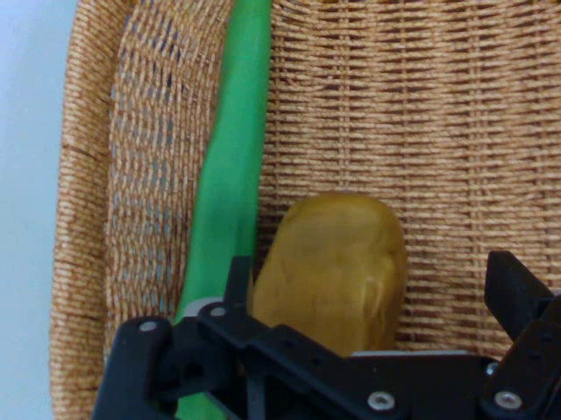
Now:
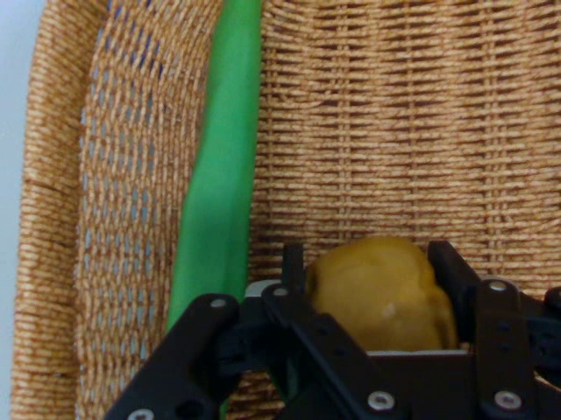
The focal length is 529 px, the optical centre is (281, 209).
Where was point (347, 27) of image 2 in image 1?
[348, 19]
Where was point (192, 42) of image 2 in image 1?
[208, 29]
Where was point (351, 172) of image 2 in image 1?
[350, 149]
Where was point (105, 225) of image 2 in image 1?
[130, 190]
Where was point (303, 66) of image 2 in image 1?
[308, 54]
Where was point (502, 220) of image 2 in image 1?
[483, 194]
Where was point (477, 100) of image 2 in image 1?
[462, 87]
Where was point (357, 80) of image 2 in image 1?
[356, 67]
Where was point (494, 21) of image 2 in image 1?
[479, 17]
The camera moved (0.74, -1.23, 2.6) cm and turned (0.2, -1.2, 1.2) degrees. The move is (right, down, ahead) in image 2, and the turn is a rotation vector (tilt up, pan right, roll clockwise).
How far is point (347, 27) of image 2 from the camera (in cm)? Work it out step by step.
Same point in image 1: (348, 19)
Lens distortion: small
Corrected for the turn = (348, 19) rotated by (-0.2, 1.2, -1.2) degrees = (355, 19)
Disparity in x = 355 − 347 = 8 px, too small to triangulate
Depth by eye ≈ 23.4 cm
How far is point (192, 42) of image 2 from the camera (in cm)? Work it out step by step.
Same point in image 1: (208, 29)
Lens distortion: small
Corrected for the turn = (208, 29) rotated by (-0.2, 1.2, -1.2) degrees = (216, 33)
Disparity in x = 216 − 192 = 24 px
Pixels from centre = 216 − 281 = -65 px
Depth = (focal length × move right − pixels from centre × move ahead) ÷ disparity = (529 × 0.74 − (-65) × 2.6) ÷ 24 = (391.46 − (-169)) ÷ 24 = 560.46 ÷ 24 = 23.4 cm
